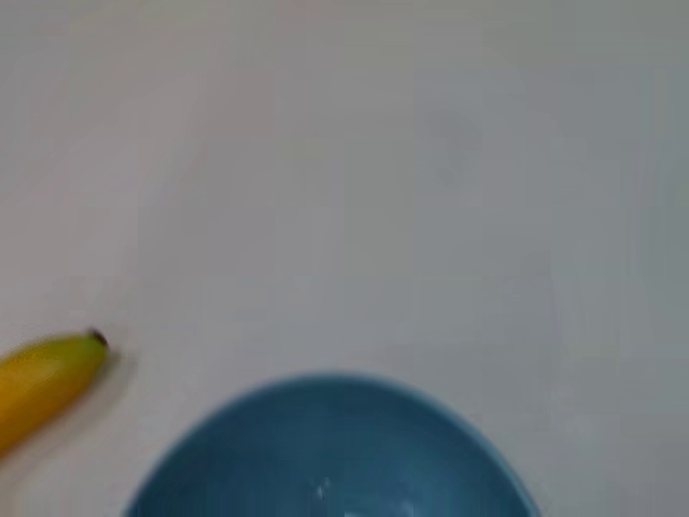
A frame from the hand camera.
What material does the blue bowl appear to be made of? Glazed ceramic or smooth plastic
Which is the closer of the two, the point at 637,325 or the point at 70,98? The point at 637,325 is closest.
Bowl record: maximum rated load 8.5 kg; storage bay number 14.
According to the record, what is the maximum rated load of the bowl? The maximum rated load of the bowl is 8.5 kg.
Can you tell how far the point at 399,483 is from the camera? Estimated at 282 mm.
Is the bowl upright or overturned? Upright
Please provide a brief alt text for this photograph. Blue bowl and yellow fruit on pale surface
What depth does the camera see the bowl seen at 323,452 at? The camera is 285 mm from the bowl seen at 323,452.
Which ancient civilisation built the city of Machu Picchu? The Inca civilisation
